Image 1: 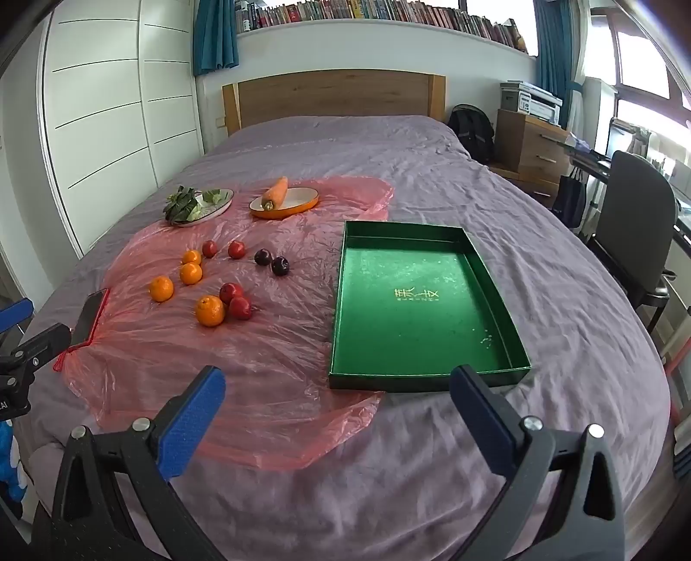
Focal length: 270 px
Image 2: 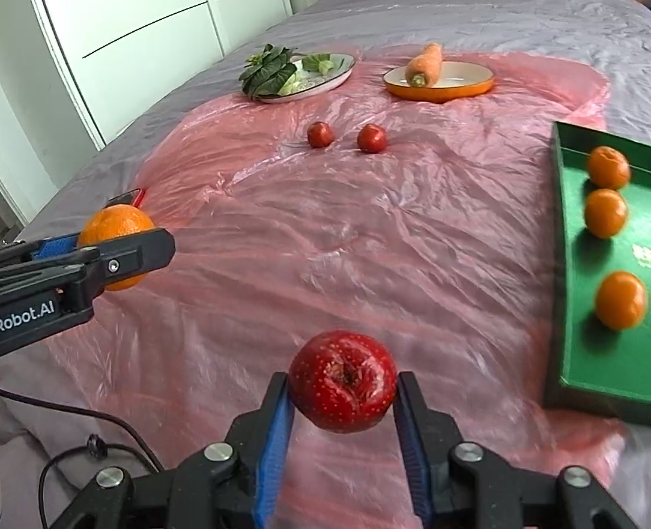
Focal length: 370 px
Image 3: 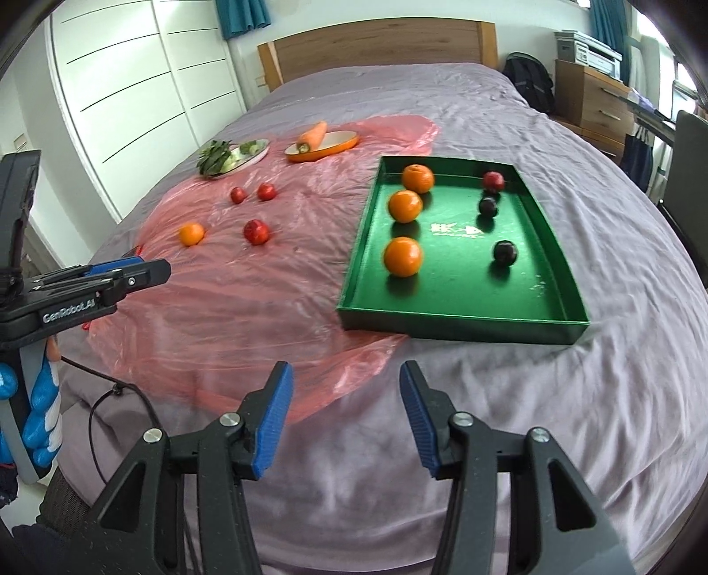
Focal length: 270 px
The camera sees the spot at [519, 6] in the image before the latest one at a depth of 88 centimetres.
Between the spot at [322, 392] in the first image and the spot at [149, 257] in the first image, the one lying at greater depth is the spot at [149, 257] in the first image.
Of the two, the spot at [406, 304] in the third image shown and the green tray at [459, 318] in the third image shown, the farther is the spot at [406, 304] in the third image shown.
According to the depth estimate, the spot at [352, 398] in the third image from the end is 25 centimetres from the camera.
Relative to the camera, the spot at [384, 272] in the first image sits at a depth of 40 centimetres.
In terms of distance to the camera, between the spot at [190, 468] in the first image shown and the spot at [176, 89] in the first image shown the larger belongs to the spot at [176, 89] in the first image shown.
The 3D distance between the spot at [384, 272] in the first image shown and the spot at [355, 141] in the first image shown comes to 103 centimetres.
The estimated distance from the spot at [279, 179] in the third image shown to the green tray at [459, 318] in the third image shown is 42 centimetres.
